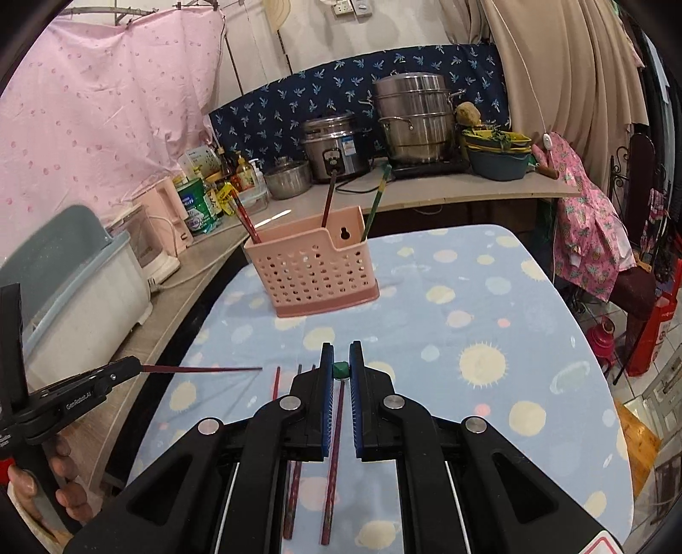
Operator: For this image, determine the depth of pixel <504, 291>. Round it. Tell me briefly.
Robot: In camera coordinates, pixel <504, 291> has a depth of 36 cm.
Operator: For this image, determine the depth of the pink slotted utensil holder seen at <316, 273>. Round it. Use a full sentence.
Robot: In camera coordinates, the pink slotted utensil holder seen at <316, 273> has a depth of 40 cm.
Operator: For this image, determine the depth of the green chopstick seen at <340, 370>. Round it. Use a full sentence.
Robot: In camera coordinates, the green chopstick seen at <340, 370> has a depth of 12 cm.
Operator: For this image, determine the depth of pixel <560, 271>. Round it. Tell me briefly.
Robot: In camera coordinates, pixel <560, 271> has a depth of 74 cm.
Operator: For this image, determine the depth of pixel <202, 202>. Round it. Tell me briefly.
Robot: In camera coordinates, pixel <202, 202> has a depth of 83 cm.
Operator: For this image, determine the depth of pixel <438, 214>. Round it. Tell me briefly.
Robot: In camera coordinates, pixel <438, 214> has a depth of 76 cm.
